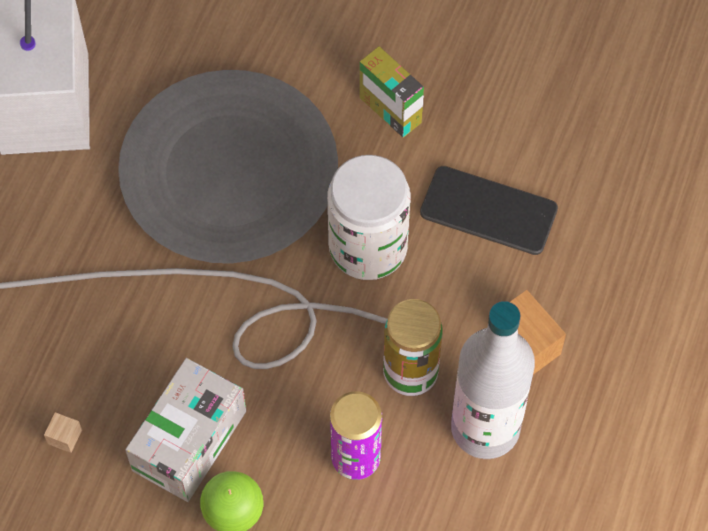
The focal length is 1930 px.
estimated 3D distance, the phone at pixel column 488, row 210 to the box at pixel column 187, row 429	0.4 meters.
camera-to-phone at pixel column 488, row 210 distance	2.2 meters.
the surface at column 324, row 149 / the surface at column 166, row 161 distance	0.2 meters.
